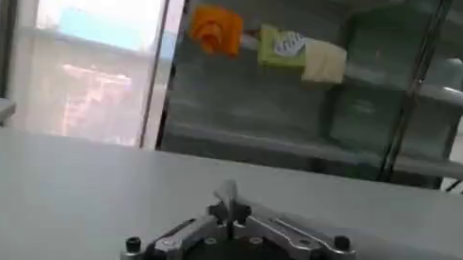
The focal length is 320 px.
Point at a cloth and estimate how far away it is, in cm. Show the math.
Location: (217, 26)
Edge pixels: (191, 26), (240, 35)
Apparent size = √((240 - 191)² + (35 - 26)²) = 50 px
Actual size ≈ 17.5 cm
Depth = focal length · actual size / apparent size = 320 · 17.5 / 50 = 112.0 cm
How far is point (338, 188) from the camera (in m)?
0.637
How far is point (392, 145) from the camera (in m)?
1.282
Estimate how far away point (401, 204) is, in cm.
63.1
